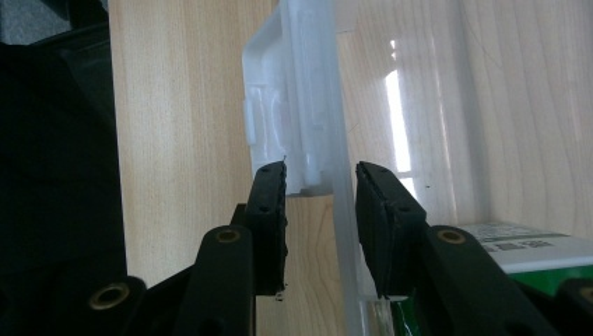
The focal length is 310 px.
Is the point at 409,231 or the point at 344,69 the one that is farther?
the point at 344,69

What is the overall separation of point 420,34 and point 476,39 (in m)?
0.031

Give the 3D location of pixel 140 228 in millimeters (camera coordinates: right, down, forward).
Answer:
(-97, 38, 190)

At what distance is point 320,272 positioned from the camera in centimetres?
17.7

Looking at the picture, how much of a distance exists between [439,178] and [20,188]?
10.47 inches

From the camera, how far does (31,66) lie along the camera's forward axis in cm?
25.1

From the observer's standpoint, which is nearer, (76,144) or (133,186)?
(133,186)

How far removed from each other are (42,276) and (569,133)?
33.1cm

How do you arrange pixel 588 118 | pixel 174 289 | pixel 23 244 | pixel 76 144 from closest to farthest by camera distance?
pixel 174 289 < pixel 588 118 < pixel 23 244 < pixel 76 144

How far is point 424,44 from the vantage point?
177mm

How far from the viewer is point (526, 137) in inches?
6.60

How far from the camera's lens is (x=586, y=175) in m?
0.163

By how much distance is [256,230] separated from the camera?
76 millimetres

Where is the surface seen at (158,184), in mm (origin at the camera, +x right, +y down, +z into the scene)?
(-86, 10, 190)

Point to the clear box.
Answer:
(336, 210)

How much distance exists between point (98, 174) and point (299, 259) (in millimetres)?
169

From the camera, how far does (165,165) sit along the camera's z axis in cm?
19.0

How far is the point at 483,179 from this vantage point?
16.9cm
